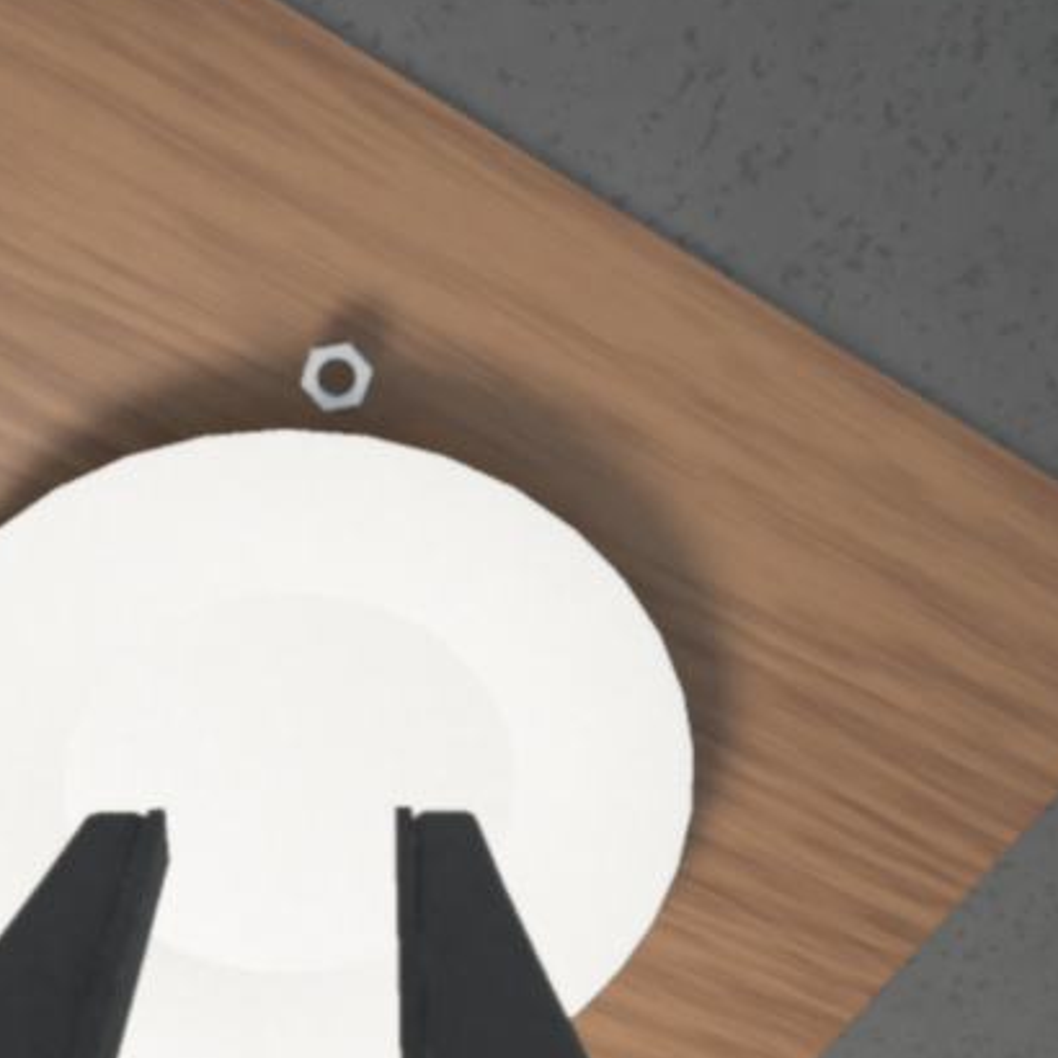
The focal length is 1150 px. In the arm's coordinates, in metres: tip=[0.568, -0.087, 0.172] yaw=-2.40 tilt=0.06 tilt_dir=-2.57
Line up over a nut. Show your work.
Nut: pixel (329, 393)
Spot straight below the gripper: (296, 355)
Error right in the image ≈ 0.008 m
Error up in the image ≈ -0.009 m
Image right, in the arm's axes = (cos(yaw), sin(yaw)) = (cos(-2.40), sin(-2.40)) = (-0.737, -0.675)
Image up, in the arm's axes = (-sin(yaw), cos(yaw)) = (0.675, -0.737)
Move = error right * image right + error up * image up = 0.008 * (-0.737, -0.675) + (-0.009) * (0.675, -0.737) = (-0.012, 0.001) m
Target = tip + move = (0.568, -0.087) + (-0.012, 0.001) = (0.556, -0.086) m
Length of the move = sqrt((-0.012)^2 + 0.001^2) = 0.012 m
Lined up to begin with (within 0.02 m)? 0.012 < 0.02, so yes
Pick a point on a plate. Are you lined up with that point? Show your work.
Plate: pixel (285, 741)
Spot straight below the gripper: (296, 355)
Error right in the image ≈ -0.007 m
Error up in the image ≈ -0.116 m
Image right, in the arm's axes = (cos(yaw), sin(yaw)) = (cos(-2.40), sin(-2.40)) = (-0.737, -0.675)
Image up, in the arm's axes = (-sin(yaw), cos(yaw)) = (0.675, -0.737)
Move = error right * image right + error up * image up = -0.007 * (-0.737, -0.675) + (-0.116) * (0.675, -0.737) = (-0.073, 0.090) m
Target = tip + move = (0.568, -0.087) + (-0.073, 0.090) = (0.495, 0.003) m
Length of the move = sqrt((-0.073)^2 + 0.090^2) = 0.116 m
Lined up (within 0.02 m)? 0.116 >= 0.02, so no
